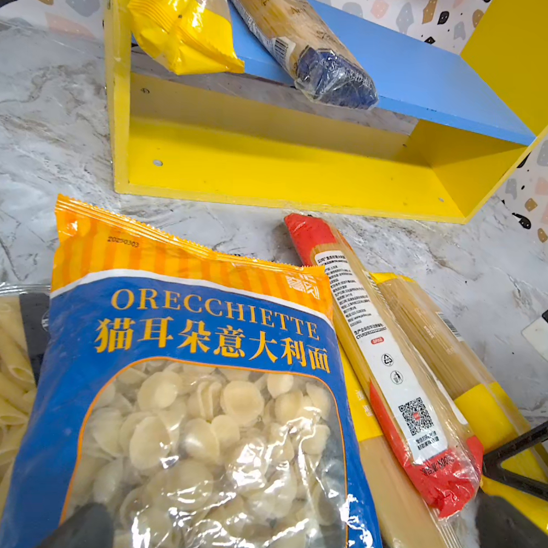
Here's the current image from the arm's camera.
Query: If this photo were cropped to just its right half, would most of the orecchiette bag at (191,423) survive the crop?
Result: No.
Query: If the camera had to dodge the yellow spaghetti pack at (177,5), which way should it dodge, left or right?
Result: Right.
